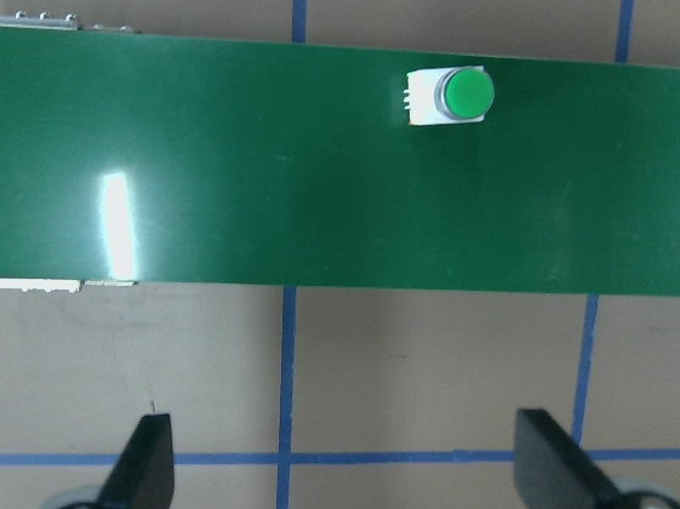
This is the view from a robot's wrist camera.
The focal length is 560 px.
Planning a pinch grasp on the button seen at (449,97): how wide is it?
2.9 cm
